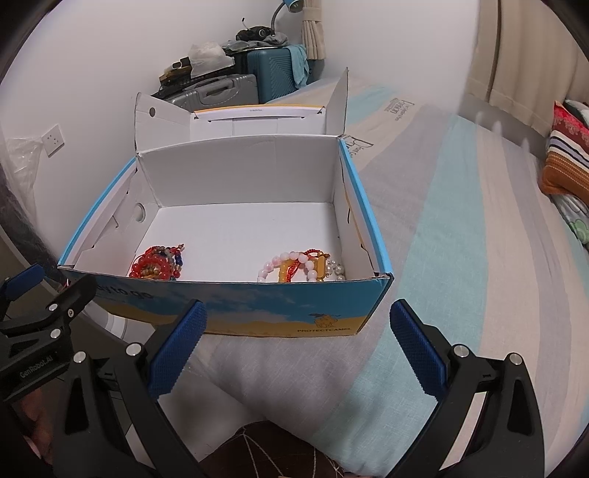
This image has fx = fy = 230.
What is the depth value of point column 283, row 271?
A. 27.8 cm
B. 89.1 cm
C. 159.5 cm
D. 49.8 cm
A
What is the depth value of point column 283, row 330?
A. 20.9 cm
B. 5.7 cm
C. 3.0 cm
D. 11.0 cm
A
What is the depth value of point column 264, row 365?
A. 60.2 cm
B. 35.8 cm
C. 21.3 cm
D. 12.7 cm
C
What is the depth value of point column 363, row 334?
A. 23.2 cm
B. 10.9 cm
A
